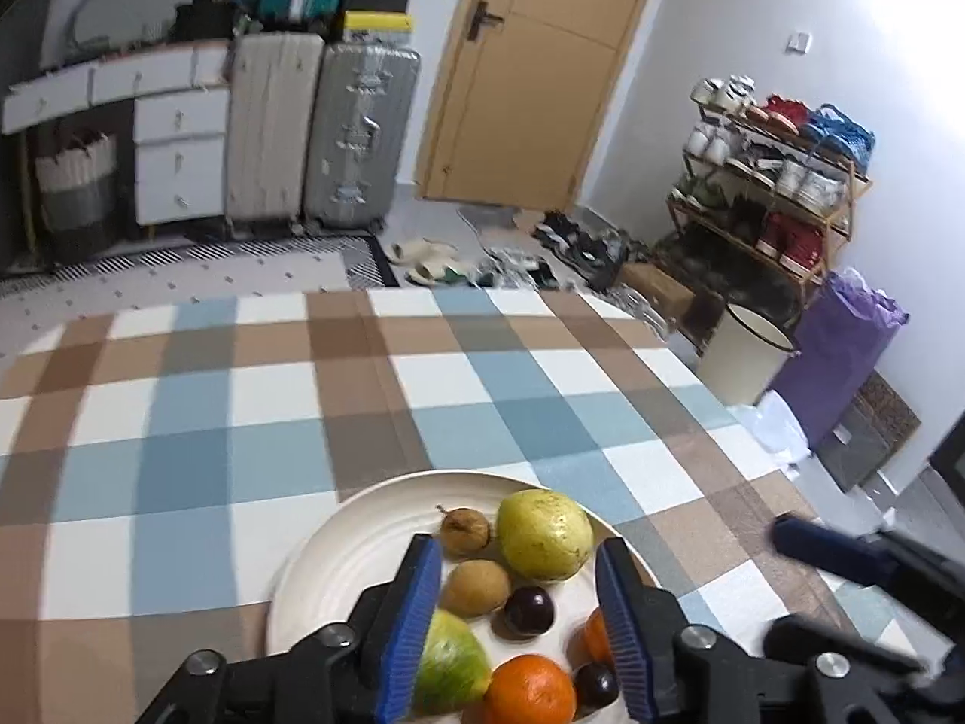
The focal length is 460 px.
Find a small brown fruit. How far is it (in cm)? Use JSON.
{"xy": [462, 532], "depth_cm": 23.3}
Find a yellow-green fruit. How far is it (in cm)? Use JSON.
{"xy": [546, 535], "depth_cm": 21.9}
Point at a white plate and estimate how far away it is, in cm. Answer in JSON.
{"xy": [357, 549], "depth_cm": 22.1}
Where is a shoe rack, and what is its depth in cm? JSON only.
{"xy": [834, 226], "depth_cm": 115.9}
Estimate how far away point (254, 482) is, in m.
0.243
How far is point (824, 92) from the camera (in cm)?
109.4
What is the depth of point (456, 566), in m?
0.221
